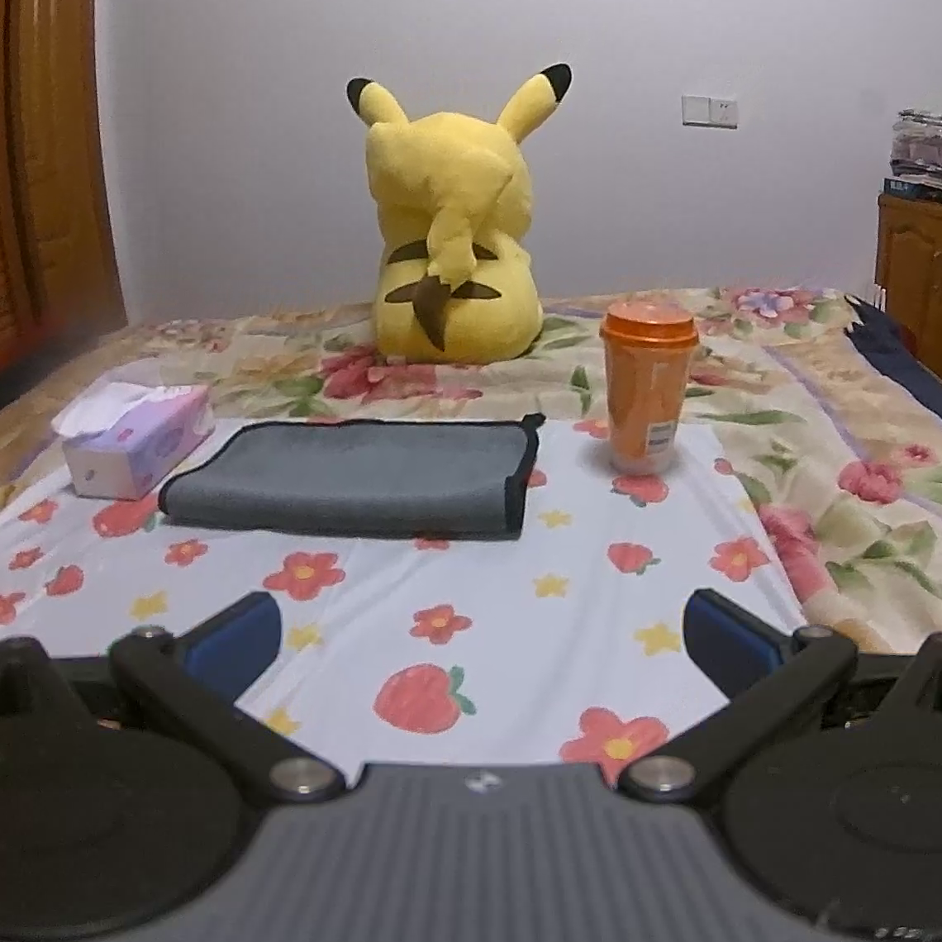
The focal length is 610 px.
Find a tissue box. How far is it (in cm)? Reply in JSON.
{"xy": [121, 459], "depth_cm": 48.5}
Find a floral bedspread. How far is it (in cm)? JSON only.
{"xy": [897, 542], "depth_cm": 41.5}
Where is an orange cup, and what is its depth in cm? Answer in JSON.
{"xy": [649, 340], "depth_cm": 45.6}
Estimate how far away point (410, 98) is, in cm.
156.6
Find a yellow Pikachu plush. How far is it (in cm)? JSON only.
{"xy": [448, 180], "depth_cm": 71.8}
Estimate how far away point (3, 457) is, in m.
0.601
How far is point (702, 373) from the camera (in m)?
0.778
